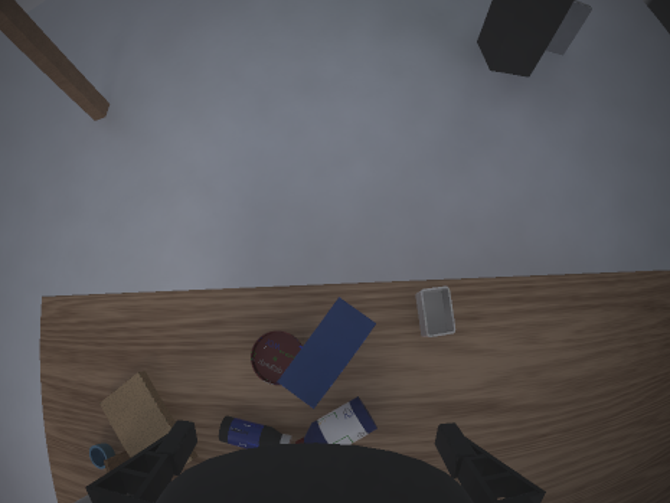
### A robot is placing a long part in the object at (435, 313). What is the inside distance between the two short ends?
about 0.065 meters

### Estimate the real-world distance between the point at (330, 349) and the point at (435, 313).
about 0.298 meters

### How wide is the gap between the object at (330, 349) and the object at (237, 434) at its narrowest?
about 0.107 meters

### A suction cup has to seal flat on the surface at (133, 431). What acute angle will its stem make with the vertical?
about 0°

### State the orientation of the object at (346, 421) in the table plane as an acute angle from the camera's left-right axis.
about 32°

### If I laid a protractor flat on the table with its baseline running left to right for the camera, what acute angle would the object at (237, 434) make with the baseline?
about 9°

